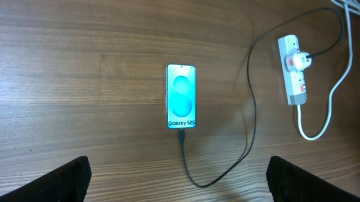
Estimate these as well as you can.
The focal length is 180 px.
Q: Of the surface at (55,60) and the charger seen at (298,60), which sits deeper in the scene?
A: the charger seen at (298,60)
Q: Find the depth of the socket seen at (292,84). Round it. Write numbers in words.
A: fifty-three centimetres
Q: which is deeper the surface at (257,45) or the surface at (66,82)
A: the surface at (257,45)
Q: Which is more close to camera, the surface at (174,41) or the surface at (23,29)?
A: the surface at (23,29)
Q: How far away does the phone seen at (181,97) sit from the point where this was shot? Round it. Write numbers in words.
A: forty-two centimetres
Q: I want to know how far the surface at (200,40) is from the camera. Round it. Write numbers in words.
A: forty-five centimetres
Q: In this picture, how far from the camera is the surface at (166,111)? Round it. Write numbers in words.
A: forty-one centimetres
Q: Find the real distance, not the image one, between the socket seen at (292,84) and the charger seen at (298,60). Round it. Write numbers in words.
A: seven centimetres
